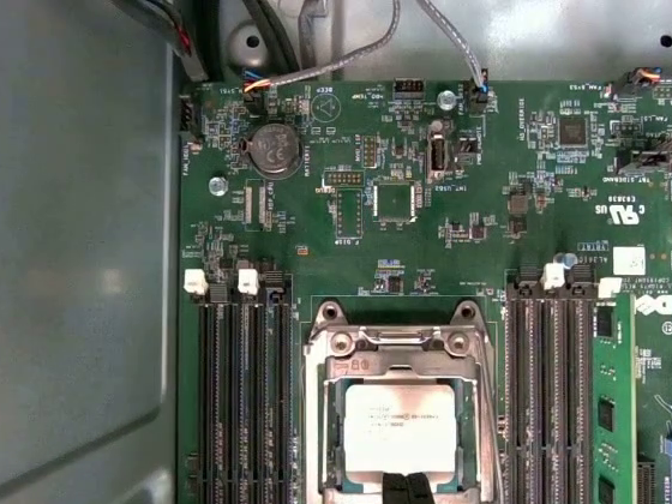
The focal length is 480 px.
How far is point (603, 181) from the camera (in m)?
0.195
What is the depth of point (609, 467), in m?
0.174
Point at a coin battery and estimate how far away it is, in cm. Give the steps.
Pixel: (275, 150)
Endpoints: (258, 128), (294, 172)
Apparent size = √((294 - 258)² + (172 - 128)²) = 57 px
True size ≈ 2.2 cm
Depth = focal length · true size / apparent size = 480 · 2.2 / 57 = 18.5 cm
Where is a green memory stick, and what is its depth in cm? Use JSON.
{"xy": [605, 420], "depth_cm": 17.5}
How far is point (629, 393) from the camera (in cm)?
16.1
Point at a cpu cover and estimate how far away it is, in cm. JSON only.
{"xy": [397, 347], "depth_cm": 18.9}
